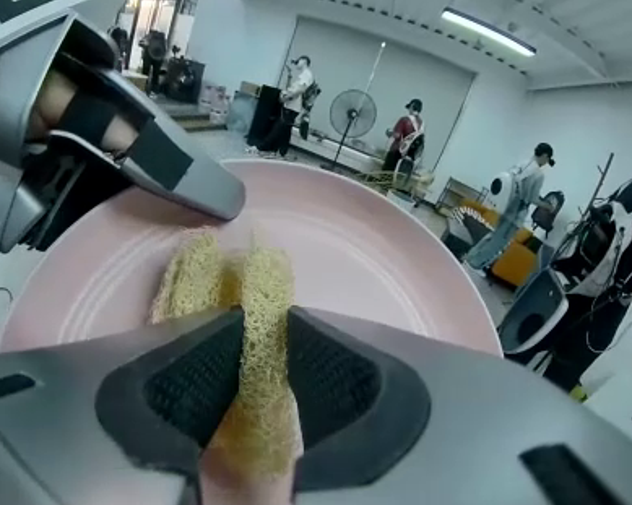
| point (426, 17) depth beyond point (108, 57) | 2.51 meters |
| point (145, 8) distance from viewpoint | 3.25 meters |
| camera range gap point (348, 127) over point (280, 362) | 3.57 meters |
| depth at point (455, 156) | 3.90 meters |
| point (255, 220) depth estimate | 0.16 meters |
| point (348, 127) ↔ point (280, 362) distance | 4.16 meters |
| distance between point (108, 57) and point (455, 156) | 4.86 meters |
